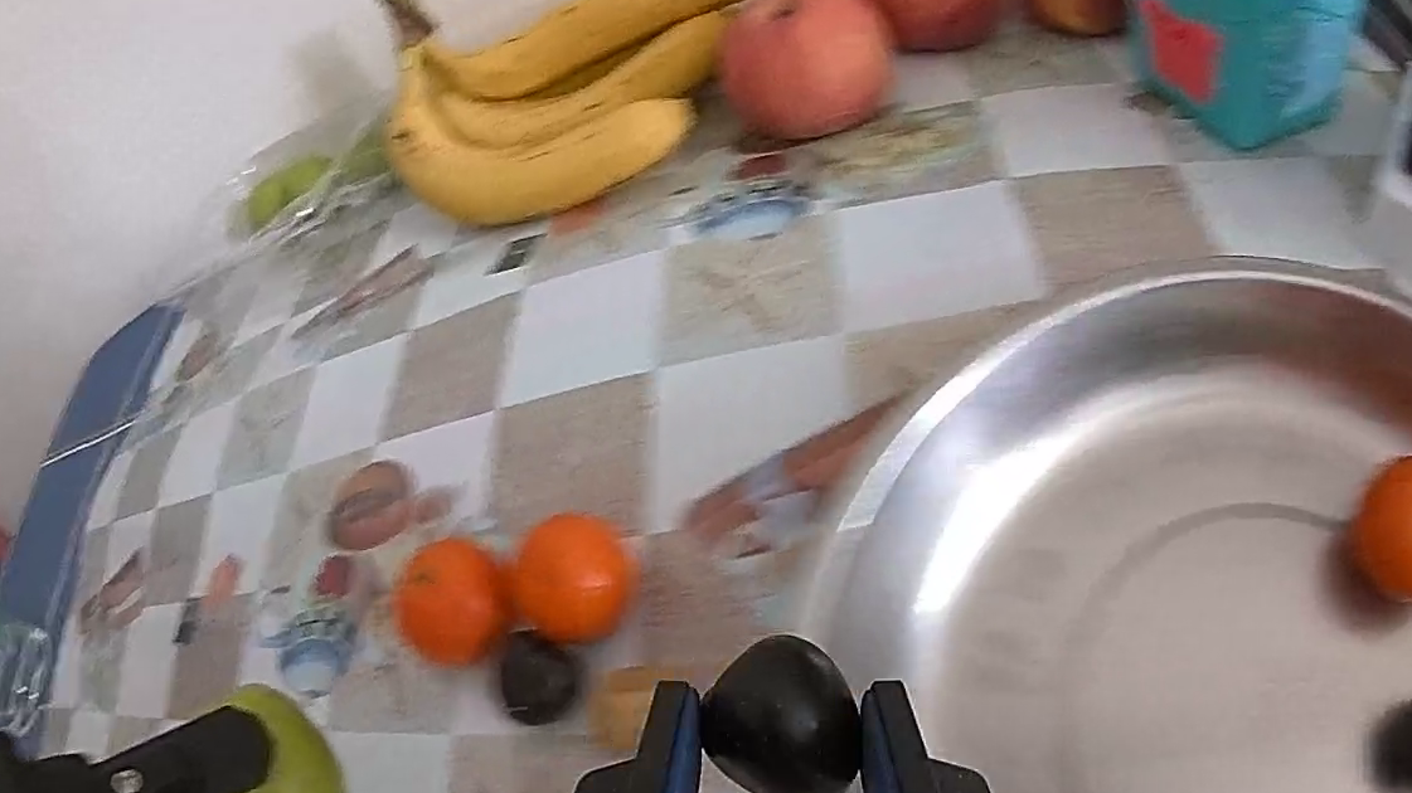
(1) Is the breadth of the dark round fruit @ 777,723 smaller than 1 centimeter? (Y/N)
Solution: N
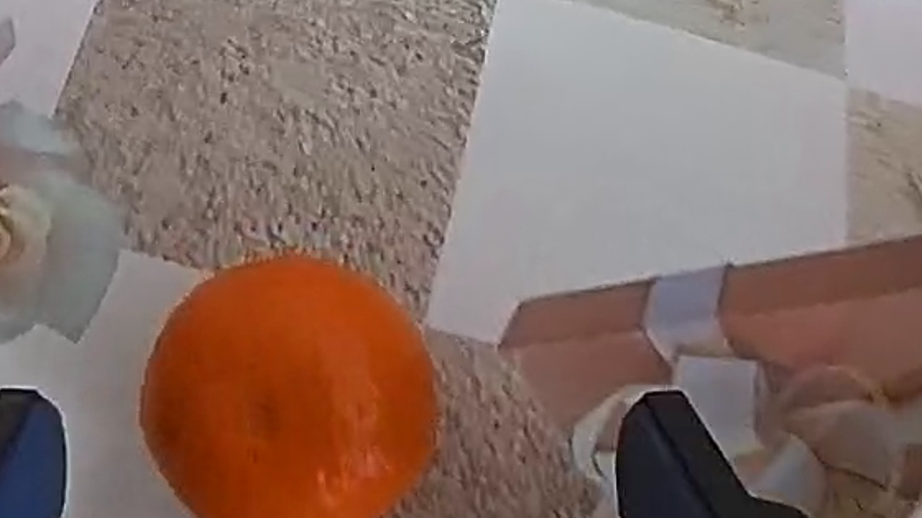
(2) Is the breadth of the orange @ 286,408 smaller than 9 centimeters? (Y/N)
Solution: Y
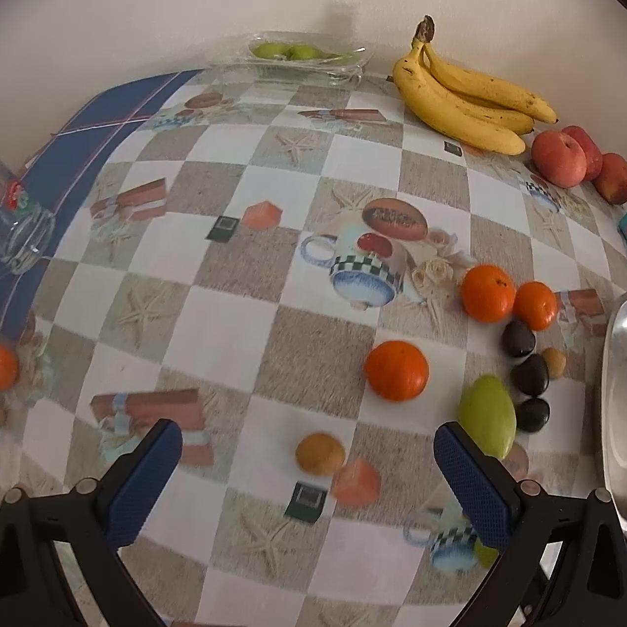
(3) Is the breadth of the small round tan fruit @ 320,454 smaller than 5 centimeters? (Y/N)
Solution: Y
